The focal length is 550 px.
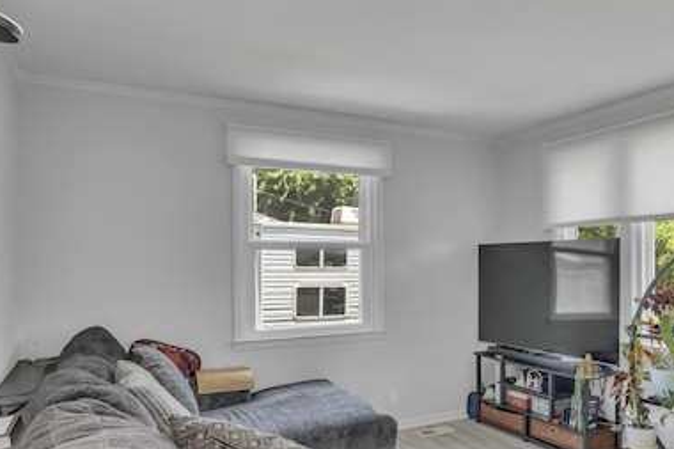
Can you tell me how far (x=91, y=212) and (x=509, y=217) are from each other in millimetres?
3161

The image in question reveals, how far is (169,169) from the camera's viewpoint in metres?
3.92

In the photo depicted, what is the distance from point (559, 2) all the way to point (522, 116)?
181cm

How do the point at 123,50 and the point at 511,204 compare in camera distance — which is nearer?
the point at 123,50

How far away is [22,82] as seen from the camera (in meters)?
3.65

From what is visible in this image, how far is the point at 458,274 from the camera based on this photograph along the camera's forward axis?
184 inches

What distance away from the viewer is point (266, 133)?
4.10 m

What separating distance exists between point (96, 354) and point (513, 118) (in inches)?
125

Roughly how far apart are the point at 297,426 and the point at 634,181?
264 cm

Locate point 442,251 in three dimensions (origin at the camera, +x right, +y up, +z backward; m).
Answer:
(0.90, -0.23, -4.64)

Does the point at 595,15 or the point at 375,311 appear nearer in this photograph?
the point at 595,15

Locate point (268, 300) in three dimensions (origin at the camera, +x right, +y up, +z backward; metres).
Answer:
(-0.48, -0.56, -4.12)

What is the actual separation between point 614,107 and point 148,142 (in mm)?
3114

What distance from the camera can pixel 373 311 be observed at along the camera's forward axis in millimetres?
4356

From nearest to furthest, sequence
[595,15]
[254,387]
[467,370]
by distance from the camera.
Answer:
[595,15], [254,387], [467,370]

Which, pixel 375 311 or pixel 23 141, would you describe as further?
pixel 375 311

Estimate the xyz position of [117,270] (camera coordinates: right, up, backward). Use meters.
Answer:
(-1.35, -0.31, -3.76)

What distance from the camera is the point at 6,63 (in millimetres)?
3324

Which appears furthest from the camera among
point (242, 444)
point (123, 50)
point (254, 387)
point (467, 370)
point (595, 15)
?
point (467, 370)

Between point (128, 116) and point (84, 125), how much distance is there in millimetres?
255

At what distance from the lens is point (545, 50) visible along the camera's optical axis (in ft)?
9.34

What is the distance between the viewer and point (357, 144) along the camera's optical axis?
4324mm

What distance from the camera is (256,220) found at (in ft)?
13.6
